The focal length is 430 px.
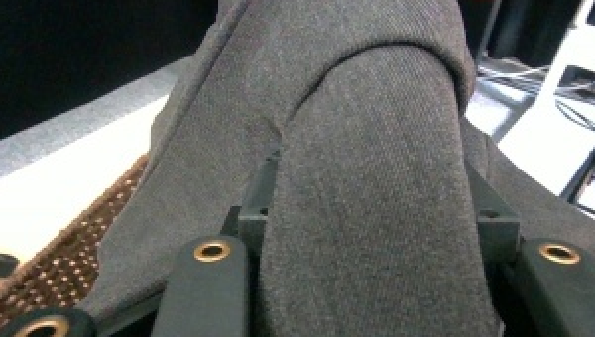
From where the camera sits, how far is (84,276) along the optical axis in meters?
0.385

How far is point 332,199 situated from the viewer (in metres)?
0.070

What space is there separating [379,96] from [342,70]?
11 millimetres

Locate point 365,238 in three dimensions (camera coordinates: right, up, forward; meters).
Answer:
(0.011, -0.011, 0.066)

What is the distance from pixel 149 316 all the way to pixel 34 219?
1.733 feet

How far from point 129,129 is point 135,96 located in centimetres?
90.6

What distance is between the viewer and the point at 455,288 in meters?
0.062

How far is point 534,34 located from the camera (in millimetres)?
1894

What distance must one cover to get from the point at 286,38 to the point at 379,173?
0.141 ft

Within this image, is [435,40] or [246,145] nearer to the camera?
[435,40]

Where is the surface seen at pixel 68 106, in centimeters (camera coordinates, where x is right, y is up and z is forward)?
(-71.3, 19.6, 137.0)

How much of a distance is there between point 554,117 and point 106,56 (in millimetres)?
1682

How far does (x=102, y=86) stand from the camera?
55.97 inches

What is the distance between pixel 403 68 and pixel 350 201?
0.088ft

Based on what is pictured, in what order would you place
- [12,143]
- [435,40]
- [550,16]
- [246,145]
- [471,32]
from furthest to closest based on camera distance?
1. [550,16]
2. [471,32]
3. [12,143]
4. [246,145]
5. [435,40]

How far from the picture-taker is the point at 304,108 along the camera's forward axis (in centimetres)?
8.4

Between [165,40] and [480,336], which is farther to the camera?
[165,40]

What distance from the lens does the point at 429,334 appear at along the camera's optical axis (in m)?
0.060

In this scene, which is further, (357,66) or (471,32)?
(471,32)

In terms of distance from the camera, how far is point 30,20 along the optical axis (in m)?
1.176

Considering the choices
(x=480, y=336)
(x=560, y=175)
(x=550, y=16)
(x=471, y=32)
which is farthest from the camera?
(x=550, y=16)

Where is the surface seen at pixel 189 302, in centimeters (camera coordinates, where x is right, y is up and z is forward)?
(-1.5, -1.9, 6.2)

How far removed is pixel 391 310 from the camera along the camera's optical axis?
0.062 meters
